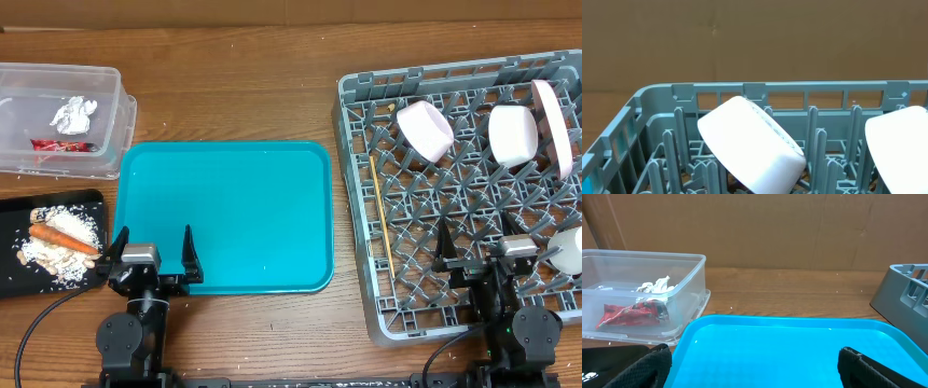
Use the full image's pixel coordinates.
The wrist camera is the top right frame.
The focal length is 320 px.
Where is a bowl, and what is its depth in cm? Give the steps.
Position in the image: (754, 147)
Opposite edges: (714, 108), (793, 186)
Apparent span = sqrt((793 - 714)^2 + (186 - 108)^2) = 111 px
Physical span ≈ 10.2 cm
Distance = focal length * physical span / apparent span = 320 * 10.2 / 111 = 29.4 cm
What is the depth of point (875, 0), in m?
0.534
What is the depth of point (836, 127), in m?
0.427
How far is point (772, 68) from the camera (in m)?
0.605
